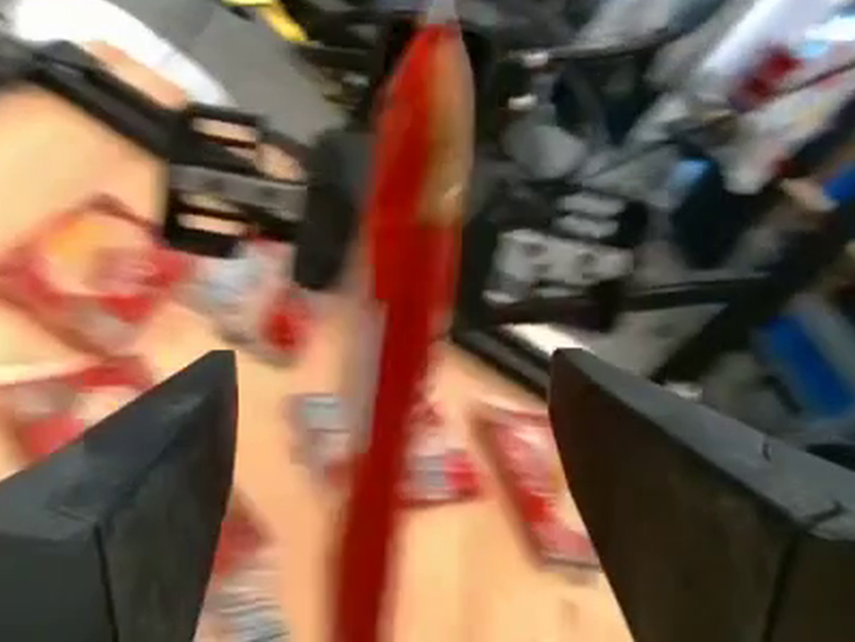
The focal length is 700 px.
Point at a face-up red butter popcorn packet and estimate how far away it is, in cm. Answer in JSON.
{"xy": [89, 273], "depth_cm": 50.8}
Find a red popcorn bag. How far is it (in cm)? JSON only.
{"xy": [512, 430], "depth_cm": 65.8}
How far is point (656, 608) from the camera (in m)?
0.078
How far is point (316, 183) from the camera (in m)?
0.243
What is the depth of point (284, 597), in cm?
41.5
